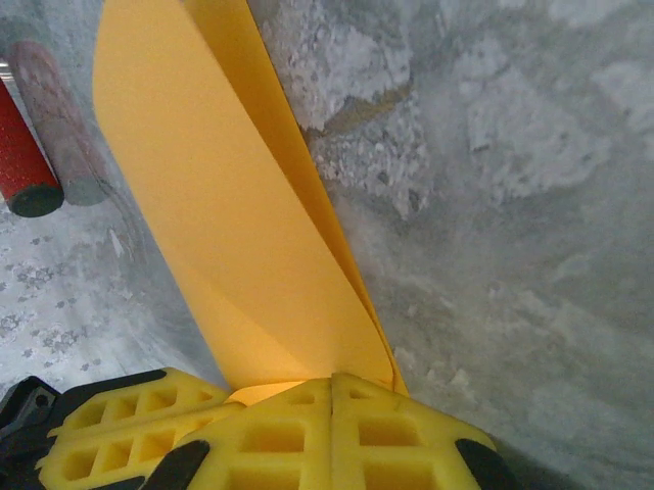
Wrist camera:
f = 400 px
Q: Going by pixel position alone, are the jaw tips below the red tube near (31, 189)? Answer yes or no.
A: Yes.
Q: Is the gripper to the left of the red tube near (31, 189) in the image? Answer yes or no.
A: No.
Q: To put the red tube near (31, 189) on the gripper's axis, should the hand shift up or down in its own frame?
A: Down.
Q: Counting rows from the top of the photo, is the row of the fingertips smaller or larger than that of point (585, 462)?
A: Smaller.
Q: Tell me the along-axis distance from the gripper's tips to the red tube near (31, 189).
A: 23.3 cm.
